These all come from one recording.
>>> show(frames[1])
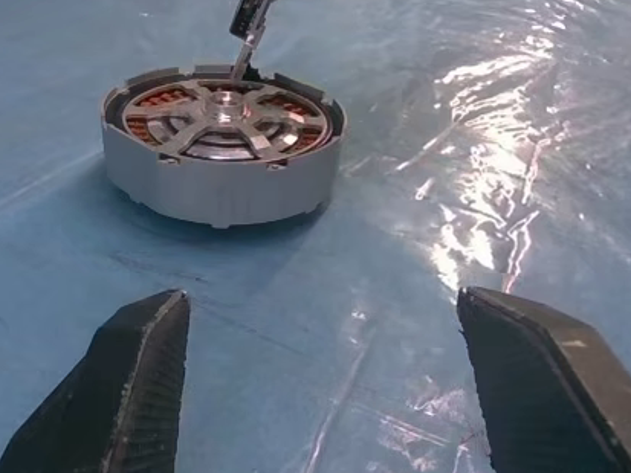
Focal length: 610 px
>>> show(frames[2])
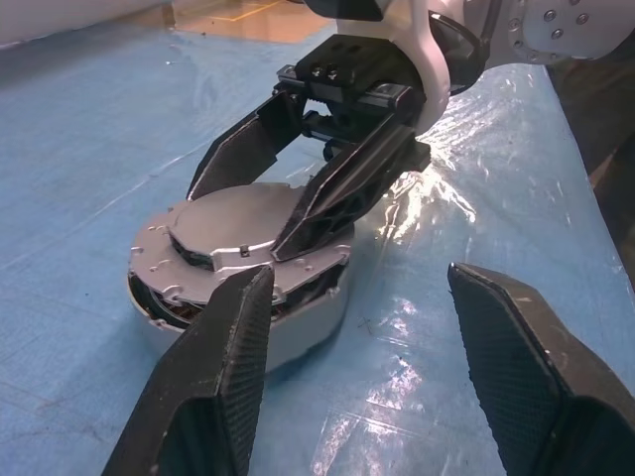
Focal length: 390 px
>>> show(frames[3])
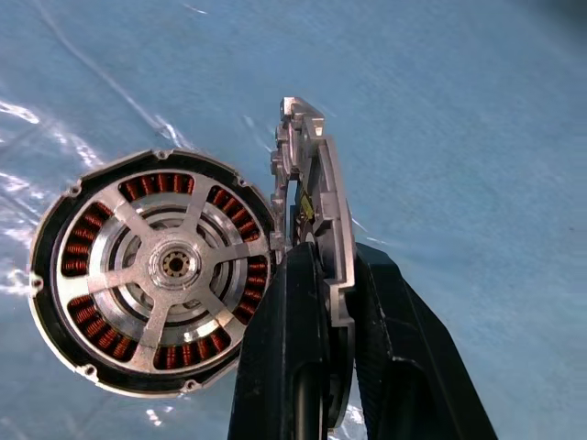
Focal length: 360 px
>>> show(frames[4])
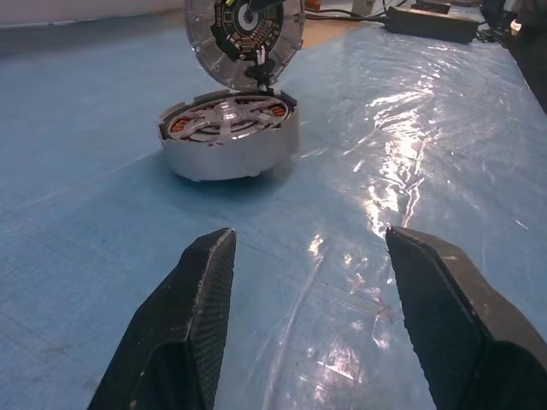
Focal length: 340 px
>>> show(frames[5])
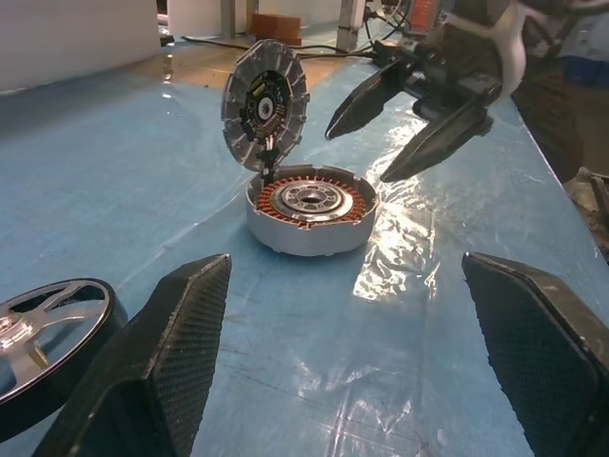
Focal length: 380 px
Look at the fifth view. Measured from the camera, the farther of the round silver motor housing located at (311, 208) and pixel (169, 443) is the round silver motor housing located at (311, 208).
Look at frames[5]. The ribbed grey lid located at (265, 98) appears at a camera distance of 10.4 inches.
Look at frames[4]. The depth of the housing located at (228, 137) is 7.2 inches.
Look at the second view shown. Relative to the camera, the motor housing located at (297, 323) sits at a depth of 5.6 inches.
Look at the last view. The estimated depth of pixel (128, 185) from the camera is 12.6 inches.
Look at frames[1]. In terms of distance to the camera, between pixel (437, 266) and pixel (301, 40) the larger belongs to pixel (301, 40).
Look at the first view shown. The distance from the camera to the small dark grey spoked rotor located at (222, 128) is 8.8 inches.
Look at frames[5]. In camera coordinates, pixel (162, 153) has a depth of 14.9 inches.
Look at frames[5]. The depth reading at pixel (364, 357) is 7.4 inches.
